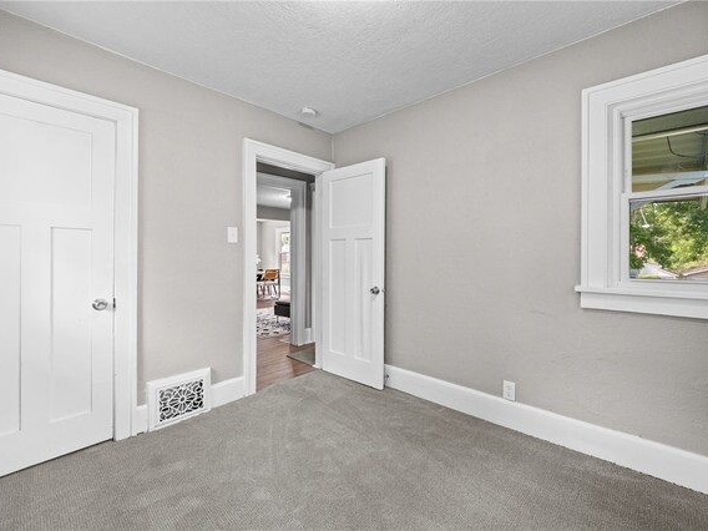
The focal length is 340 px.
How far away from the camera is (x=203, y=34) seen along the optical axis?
78.3 inches

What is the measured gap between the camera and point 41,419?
1955mm

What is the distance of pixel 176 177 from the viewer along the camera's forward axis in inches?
96.4

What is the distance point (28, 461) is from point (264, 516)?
142 cm

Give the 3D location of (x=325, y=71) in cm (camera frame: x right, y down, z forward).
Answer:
(-19, -133, 235)

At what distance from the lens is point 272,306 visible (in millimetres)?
8504

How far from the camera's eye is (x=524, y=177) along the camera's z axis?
7.30 ft

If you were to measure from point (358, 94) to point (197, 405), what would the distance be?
2.64 metres

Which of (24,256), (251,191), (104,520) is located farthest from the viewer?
(251,191)

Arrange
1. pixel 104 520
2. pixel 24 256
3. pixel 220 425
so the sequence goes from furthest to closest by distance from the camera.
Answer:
1. pixel 220 425
2. pixel 24 256
3. pixel 104 520

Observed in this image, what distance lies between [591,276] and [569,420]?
0.89 metres

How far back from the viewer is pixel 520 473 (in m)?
1.80

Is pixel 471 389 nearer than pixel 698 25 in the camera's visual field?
No

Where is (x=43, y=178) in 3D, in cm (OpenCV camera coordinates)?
(-173, -48, 195)

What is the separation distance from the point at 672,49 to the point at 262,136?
271 centimetres

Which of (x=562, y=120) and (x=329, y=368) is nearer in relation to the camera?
(x=562, y=120)

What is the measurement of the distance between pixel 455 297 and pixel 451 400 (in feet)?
2.58

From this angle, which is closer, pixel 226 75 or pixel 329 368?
pixel 226 75

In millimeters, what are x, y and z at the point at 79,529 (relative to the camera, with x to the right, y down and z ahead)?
(-1166, 1122, 1488)

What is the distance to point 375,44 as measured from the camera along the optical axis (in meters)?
2.03

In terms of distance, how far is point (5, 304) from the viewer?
1.85m

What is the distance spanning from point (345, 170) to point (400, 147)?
56 cm

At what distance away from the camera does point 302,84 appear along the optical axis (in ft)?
8.28
